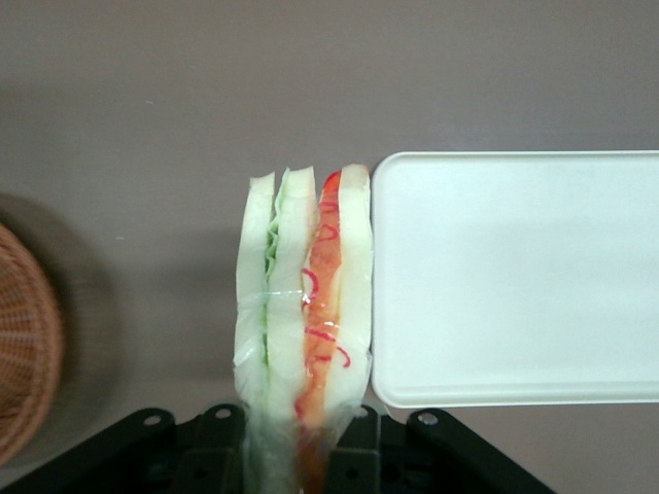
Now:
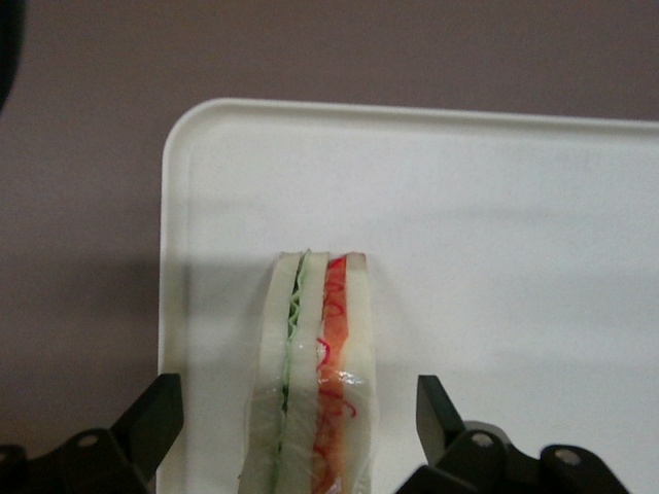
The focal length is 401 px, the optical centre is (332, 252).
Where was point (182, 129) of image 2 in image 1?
[381, 165]
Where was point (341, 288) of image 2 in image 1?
moved
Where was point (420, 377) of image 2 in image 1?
on the gripper
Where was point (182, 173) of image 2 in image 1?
[379, 188]
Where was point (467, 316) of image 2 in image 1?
[534, 258]
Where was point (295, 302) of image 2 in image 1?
moved
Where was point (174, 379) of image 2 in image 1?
on the gripper
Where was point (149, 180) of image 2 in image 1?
hidden
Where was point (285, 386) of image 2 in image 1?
moved
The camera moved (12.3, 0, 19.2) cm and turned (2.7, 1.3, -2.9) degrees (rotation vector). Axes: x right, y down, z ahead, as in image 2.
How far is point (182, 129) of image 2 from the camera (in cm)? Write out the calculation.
Match in image 1: (381, 165)
Lens distortion: small
With the camera's turn undone = (381, 165) rotated by (-2.7, -1.3, 2.9) degrees = (375, 187)
Shift in x = 375 − 182 = 193 px
Pixels from centre = 375 − 332 = 43 px
Depth = (focal length × move right − pixels from centre × move ahead) ÷ shift = (401 × 12.3 − 43 × 19.2) ÷ 193 = (4932.3 − 825.6) ÷ 193 = 4106.7 ÷ 193 = 21.3 cm
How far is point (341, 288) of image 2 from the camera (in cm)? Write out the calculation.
Match in image 1: it moved, so can't triangulate
Depth ≈ 20.2 cm
